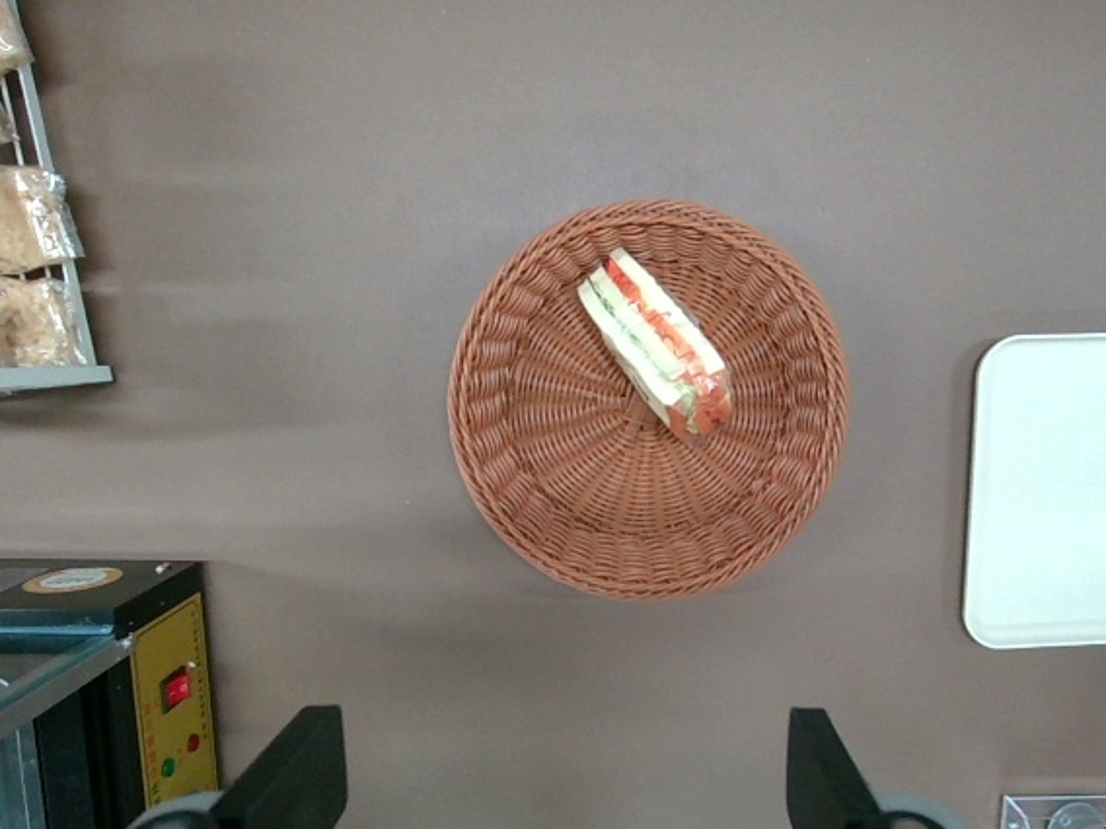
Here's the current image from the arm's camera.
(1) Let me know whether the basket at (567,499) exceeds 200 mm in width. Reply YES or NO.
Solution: YES
